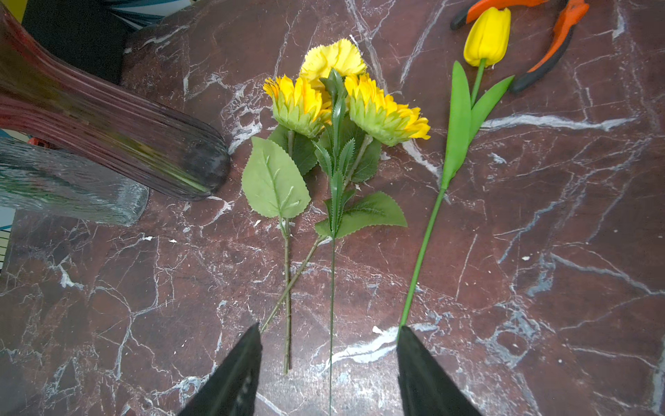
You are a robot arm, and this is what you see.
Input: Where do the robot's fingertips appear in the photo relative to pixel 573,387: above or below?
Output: In the photo, the robot's fingertips are above pixel 573,387.
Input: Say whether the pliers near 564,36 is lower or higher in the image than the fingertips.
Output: In the image, the pliers near 564,36 appears higher than the fingertips.
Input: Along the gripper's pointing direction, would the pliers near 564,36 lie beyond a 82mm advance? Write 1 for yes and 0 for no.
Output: 1
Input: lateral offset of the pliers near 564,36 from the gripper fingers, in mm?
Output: Probably 214mm right.
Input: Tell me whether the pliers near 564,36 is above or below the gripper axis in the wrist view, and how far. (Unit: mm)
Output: Go 120mm up.
